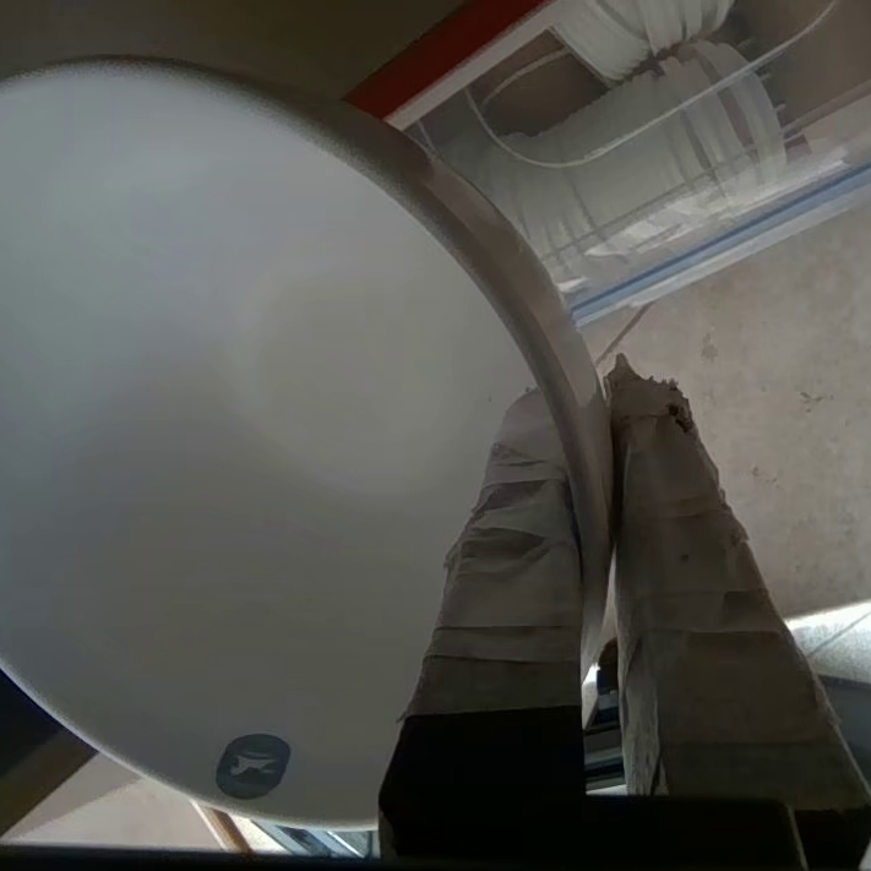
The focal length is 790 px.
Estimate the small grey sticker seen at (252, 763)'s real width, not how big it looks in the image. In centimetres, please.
1.2 centimetres
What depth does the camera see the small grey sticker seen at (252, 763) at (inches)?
5.6 inches
